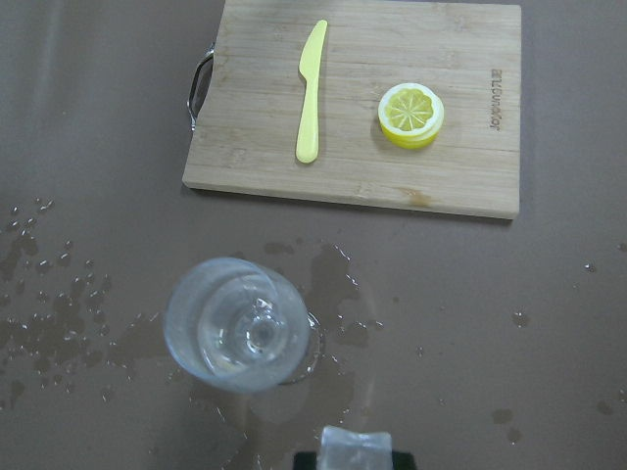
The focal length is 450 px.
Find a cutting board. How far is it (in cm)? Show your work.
Position in the image: (353, 98)
Opposite edges: (210, 84), (519, 113)
Size in the image = sqrt((519 - 210)**2 + (113 - 84)**2) = 310 px
Physical size ~ 32.2 cm
Depth = focal length * physical size / size in the image = 450 * 32.2 / 310 = 46.7 cm
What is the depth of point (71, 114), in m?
0.523
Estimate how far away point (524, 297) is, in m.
0.408
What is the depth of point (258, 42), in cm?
50.5
